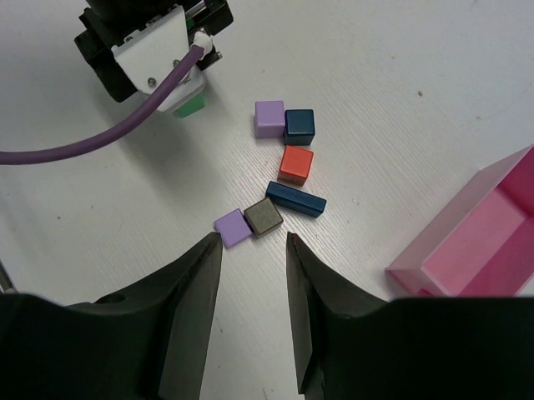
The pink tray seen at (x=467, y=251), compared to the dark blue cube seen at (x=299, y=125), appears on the right side in the image.
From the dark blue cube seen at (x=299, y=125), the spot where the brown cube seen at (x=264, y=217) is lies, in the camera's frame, 0.04m to the left, 0.09m down and 0.02m back.
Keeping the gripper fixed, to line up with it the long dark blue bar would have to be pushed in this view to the left.
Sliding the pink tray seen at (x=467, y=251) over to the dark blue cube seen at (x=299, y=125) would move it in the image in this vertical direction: up.
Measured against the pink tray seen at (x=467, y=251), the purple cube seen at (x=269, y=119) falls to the left in the image.
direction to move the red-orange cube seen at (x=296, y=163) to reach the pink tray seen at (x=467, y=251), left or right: right
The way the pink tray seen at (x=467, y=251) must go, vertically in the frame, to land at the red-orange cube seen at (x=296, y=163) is up.
